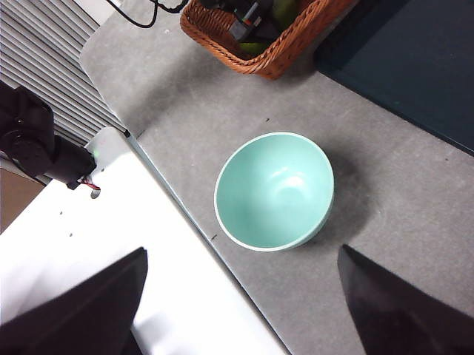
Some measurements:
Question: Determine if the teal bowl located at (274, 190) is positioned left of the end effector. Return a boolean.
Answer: false

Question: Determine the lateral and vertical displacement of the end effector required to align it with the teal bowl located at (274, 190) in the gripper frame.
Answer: Move the gripper 0.035 m to the right and 0.077 m down.

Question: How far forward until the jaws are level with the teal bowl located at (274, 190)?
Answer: That'd be 0.236 m.

